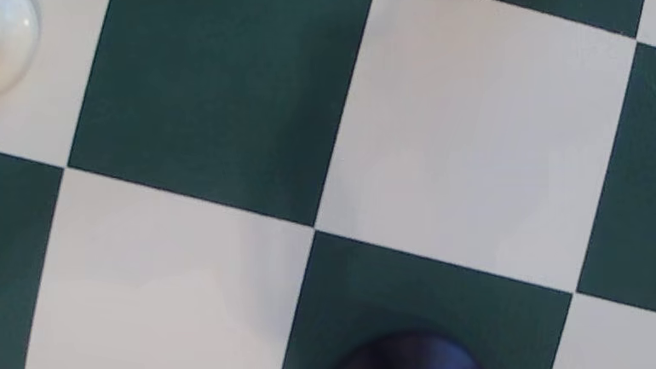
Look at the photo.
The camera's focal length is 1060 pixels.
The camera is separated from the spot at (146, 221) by 14.3 cm.
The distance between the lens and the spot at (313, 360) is 14.3 cm.
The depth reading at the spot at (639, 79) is 13.9 cm.
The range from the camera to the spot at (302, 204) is 14.2 cm.
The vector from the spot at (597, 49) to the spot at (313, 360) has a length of 5.8 cm.
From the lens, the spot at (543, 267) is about 14.0 cm away.
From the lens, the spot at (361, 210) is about 14.2 cm away.
